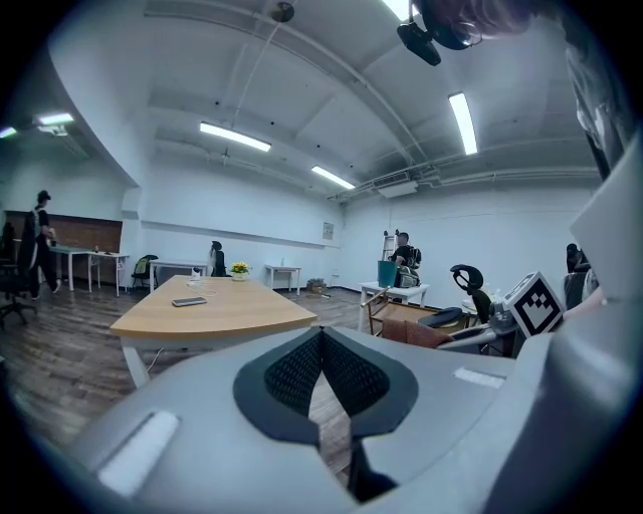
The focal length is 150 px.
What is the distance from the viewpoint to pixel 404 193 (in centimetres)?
342.7

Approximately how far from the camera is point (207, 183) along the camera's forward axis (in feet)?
9.059

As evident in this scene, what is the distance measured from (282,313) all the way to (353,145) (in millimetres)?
3465

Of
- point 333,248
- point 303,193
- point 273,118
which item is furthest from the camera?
point 333,248

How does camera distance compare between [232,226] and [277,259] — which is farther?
[277,259]

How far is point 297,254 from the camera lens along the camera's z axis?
4.406 meters

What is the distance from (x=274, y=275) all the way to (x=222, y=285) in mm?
2992

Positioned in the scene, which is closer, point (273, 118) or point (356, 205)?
point (273, 118)

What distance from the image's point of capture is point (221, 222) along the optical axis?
3.057 m

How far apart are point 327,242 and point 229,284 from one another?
4.013m

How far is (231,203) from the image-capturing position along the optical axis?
10.341 ft

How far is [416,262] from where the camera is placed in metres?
2.643

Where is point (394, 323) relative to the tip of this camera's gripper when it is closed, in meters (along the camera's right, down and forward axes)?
(0.110, 0.058, 0.104)

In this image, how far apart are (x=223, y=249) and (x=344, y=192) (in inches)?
143.56

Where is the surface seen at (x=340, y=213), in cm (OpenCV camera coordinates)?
(72.6, -144.0, 525.5)

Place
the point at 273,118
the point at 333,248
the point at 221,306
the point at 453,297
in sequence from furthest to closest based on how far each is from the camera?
the point at 333,248 → the point at 453,297 → the point at 273,118 → the point at 221,306

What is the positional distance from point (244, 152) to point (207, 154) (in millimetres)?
812

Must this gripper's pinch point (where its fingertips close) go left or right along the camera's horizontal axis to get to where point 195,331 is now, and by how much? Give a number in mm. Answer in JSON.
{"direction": "left", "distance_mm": 407}

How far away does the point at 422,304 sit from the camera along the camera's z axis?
5.820 ft

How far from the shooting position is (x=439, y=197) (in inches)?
115.30

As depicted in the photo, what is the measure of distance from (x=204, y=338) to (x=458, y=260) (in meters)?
4.016

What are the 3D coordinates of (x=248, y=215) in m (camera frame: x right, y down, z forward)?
(-1.720, -0.934, 3.429)

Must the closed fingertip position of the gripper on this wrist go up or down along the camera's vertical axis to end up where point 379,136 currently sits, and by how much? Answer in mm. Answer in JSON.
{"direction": "up", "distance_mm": 2372}

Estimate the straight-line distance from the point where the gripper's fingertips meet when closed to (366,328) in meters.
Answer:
2.317

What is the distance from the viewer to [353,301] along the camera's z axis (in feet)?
11.951

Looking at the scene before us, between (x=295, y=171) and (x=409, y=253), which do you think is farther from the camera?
(x=295, y=171)

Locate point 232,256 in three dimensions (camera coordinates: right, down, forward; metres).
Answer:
(-2.061, 0.066, 3.311)
